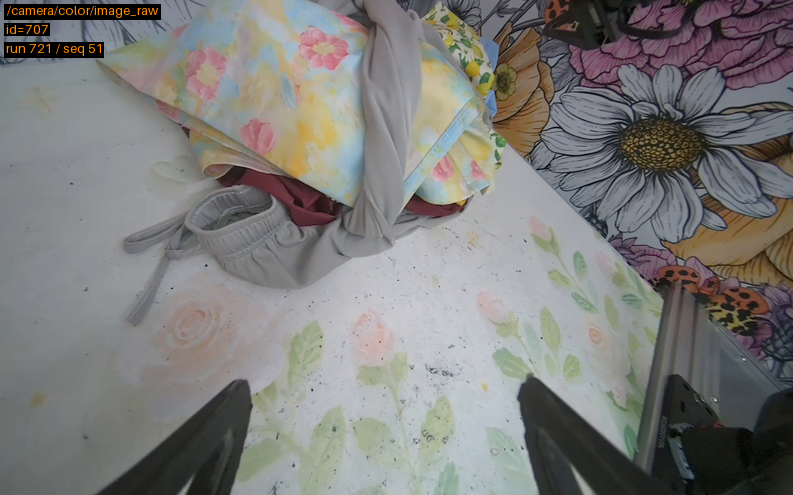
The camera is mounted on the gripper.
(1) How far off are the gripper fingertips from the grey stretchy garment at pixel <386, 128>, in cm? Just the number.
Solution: 19.3
